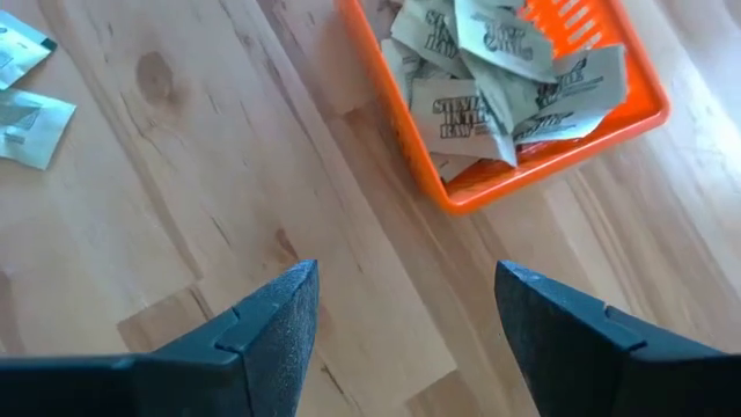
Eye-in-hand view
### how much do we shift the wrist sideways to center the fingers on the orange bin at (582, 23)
0.087 metres to the right.

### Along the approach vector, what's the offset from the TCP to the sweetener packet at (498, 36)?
Around 0.098 metres to go.

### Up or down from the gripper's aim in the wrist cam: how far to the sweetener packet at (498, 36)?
I'd say 0.070 metres up.

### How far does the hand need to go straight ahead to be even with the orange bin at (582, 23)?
The orange bin at (582, 23): 0.100 metres.

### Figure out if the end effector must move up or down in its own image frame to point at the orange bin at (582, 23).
Up, toward the orange bin at (582, 23).

